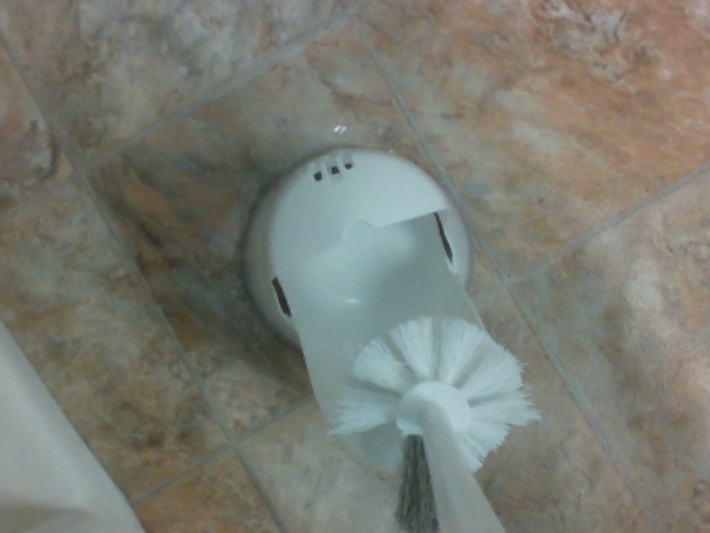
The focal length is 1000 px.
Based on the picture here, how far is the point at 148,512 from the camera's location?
22.98 inches

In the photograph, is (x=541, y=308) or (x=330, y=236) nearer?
(x=330, y=236)

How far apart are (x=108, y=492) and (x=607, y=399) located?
0.294 meters

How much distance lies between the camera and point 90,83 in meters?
0.589

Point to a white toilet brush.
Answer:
(437,379)

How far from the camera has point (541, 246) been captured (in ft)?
1.943

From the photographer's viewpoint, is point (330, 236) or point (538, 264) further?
point (538, 264)

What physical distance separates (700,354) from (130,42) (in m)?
0.376

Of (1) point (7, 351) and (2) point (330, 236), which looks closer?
(2) point (330, 236)

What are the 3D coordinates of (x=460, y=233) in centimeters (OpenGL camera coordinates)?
(5.9, 1.9, -56.8)

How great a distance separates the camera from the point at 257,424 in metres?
0.587

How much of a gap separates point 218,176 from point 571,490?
0.274 metres

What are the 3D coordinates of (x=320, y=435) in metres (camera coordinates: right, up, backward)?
(-0.020, -0.099, -0.587)

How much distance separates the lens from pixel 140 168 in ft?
1.931

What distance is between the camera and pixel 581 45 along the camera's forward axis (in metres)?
0.595

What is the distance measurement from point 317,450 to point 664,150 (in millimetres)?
264

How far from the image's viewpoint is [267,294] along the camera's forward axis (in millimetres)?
568

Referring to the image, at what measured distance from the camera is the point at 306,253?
0.436 metres
